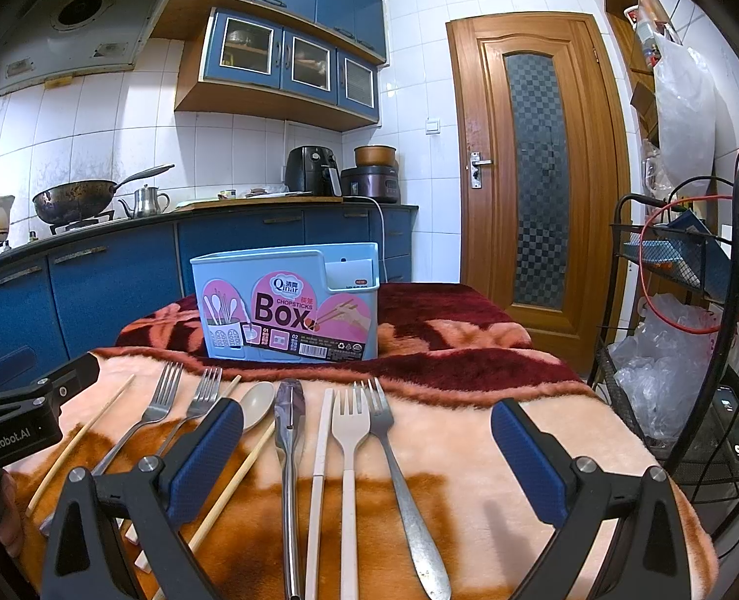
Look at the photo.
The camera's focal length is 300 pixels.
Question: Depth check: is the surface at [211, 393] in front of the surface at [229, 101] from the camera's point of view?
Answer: Yep.

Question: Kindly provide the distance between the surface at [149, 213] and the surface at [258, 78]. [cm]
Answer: 69.4

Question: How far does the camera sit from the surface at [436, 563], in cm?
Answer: 8.7

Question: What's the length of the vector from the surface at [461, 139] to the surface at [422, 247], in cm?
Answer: 64.2

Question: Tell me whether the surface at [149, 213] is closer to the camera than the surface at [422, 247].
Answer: Yep.

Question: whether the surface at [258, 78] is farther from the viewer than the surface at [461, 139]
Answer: Nope.

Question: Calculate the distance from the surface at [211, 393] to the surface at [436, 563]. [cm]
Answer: 20.9

